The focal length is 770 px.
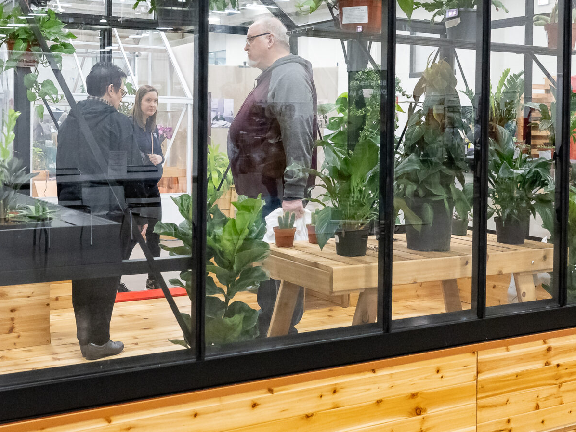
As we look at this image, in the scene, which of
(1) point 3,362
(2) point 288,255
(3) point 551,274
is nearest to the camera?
(1) point 3,362

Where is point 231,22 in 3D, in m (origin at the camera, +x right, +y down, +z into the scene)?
(-0.20, -0.70, 2.72)

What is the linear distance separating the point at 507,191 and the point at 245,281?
1442 mm

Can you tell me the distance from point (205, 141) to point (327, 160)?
2.01ft

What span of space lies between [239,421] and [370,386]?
586 mm

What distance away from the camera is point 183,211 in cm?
270

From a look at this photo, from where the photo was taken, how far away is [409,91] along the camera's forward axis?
3231mm

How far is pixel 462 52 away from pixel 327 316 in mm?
1293

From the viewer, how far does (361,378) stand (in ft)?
10.1

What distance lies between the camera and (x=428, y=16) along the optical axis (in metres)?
3.24

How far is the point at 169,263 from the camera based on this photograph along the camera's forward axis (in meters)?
2.72

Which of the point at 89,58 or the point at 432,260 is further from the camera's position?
the point at 432,260

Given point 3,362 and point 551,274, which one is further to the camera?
point 551,274

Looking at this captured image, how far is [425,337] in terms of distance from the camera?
328cm

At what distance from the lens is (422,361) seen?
3269 millimetres

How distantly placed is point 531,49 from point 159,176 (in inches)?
75.3

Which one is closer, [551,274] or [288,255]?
[288,255]

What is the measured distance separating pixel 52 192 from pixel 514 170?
2.18 metres

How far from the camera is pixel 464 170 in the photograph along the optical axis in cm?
343

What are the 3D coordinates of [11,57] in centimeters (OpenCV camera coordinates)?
(-89, -51, 240)

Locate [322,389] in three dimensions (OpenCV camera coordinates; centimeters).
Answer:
(13, 65, 300)

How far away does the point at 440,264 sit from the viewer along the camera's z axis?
11.1ft

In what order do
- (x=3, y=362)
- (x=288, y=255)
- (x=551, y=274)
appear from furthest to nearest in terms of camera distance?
(x=551, y=274) → (x=288, y=255) → (x=3, y=362)
